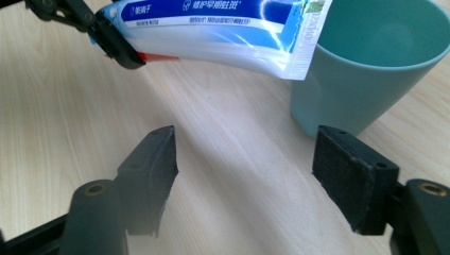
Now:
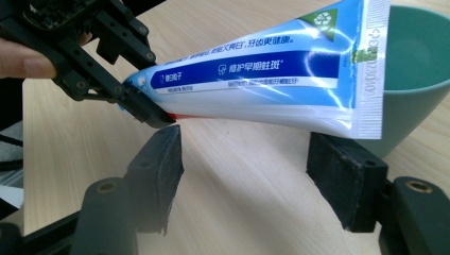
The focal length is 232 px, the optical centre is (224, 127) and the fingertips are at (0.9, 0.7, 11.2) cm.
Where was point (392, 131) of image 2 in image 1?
[363, 109]
